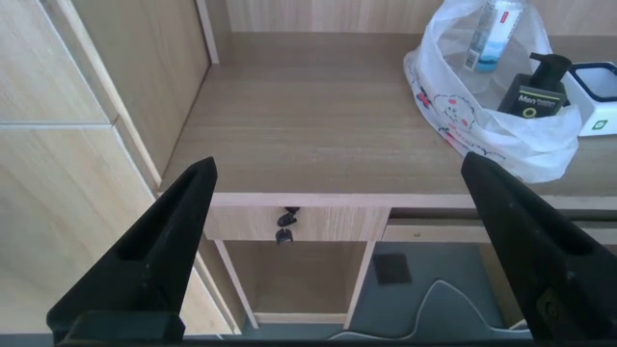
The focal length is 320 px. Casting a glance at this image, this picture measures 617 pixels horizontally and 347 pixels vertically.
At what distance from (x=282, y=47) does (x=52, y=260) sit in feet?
1.918

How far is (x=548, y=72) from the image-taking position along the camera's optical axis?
0.403 meters

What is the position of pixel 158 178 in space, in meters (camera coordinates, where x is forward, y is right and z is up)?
(0.426, -0.201, 0.005)

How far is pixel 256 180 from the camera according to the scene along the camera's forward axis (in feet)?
1.423

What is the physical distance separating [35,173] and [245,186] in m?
0.255

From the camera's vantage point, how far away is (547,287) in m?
0.080

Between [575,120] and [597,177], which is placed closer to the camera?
[575,120]

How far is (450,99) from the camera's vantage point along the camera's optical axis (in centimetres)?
44.9

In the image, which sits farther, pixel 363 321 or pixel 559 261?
pixel 363 321

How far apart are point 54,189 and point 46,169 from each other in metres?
0.039

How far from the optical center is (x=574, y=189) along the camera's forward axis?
1.438ft

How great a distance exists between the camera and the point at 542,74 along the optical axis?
407mm

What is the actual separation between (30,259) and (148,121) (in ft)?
1.257

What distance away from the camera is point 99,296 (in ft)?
0.231

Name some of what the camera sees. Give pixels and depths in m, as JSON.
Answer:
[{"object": "bag", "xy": [453, 106], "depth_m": 0.446}]

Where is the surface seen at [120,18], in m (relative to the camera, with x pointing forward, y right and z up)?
(0.330, -0.196, 0.173)

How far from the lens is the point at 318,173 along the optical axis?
445mm

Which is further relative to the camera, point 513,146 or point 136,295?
point 513,146
